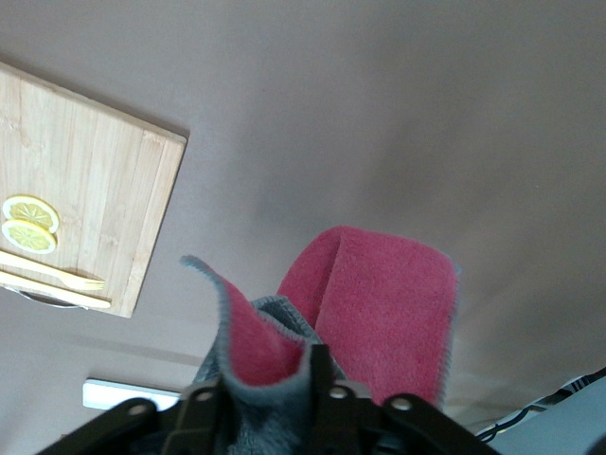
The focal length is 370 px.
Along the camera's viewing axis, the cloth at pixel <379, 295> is 20.0 centimeters out.
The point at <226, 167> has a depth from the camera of 41.7 centimeters.
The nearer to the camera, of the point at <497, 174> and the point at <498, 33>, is the point at <498, 33>.
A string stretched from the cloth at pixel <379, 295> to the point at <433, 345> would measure 3.7 centimeters.
